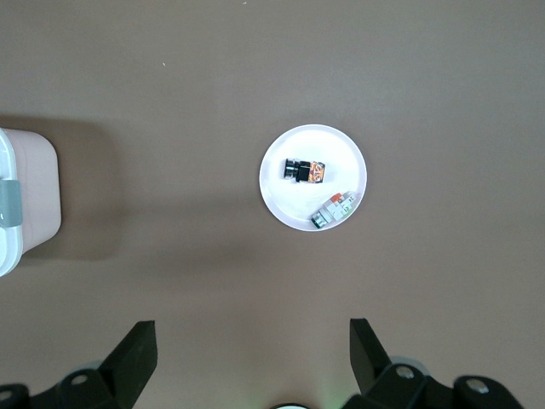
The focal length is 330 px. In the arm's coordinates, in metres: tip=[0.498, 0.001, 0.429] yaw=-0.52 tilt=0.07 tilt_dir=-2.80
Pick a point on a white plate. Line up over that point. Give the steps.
White plate: at (292, 200)
Spot straight below the gripper: (277, 197)
Offset right in the picture ≈ 0.027 m
Offset up in the picture ≈ -0.005 m
Picture right, in the arm's axes = (cos(yaw), sin(yaw)) = (cos(-0.52), sin(-0.52)) = (0.868, -0.497)
Picture up, in the arm's axes = (-sin(yaw), cos(yaw)) = (0.497, 0.868)
Move = offset right * picture right + offset up * picture up = 0.027 * (0.868, -0.497) + (-0.005) * (0.497, 0.868) = (0.021, -0.018) m
Target = tip + move = (0.498, 0.001) + (0.021, -0.018) = (0.519, -0.017) m
Length of the move = sqrt(0.021^2 + (-0.018)^2) = 0.028 m
Lined up before moving (within 0.02 m)? 0.028 >= 0.02, so no
